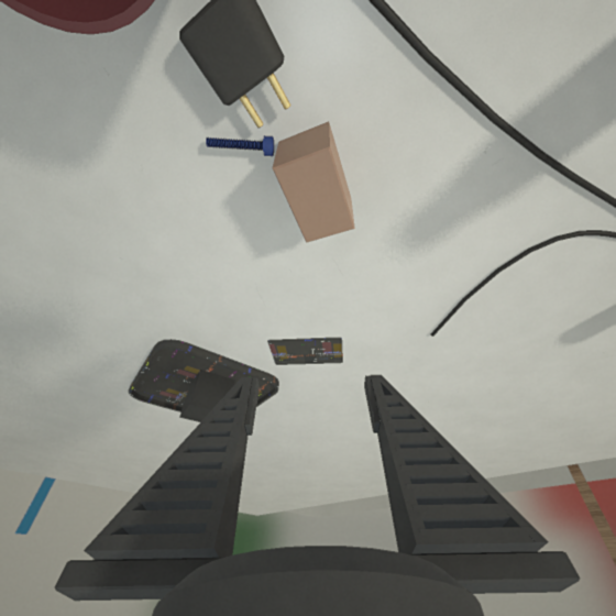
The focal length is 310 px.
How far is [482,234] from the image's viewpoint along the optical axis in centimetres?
24.3

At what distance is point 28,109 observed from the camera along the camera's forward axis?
188 mm

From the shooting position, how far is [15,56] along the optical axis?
0.169m

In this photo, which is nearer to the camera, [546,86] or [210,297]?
[546,86]

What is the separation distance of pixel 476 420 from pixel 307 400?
0.281m

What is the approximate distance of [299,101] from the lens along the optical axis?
18.0 centimetres

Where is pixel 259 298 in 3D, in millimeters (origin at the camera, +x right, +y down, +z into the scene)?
(-48, -9, 305)

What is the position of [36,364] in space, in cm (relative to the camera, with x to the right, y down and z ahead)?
(-36.3, 7.6, 41.4)

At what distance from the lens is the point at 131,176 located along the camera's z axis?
21.7cm

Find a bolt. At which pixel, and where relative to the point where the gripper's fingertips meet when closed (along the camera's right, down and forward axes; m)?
(243, 144), offset (-0.041, -0.133, 0.059)

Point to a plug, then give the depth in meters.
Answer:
(234, 51), 0.149 meters

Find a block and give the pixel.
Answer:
[315,183]

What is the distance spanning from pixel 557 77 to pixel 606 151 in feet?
0.213

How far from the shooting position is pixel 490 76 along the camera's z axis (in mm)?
169

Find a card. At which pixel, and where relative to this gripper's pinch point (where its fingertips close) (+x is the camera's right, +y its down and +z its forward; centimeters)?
(307,351), offset (-0.2, 2.0, 23.6)

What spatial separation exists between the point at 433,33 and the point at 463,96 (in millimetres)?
35

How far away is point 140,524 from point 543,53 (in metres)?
0.264

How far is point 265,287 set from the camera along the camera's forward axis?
294mm

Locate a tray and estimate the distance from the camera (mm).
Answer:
[180, 370], 407 mm

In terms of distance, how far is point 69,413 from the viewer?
53.3cm

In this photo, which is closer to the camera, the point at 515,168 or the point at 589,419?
the point at 515,168
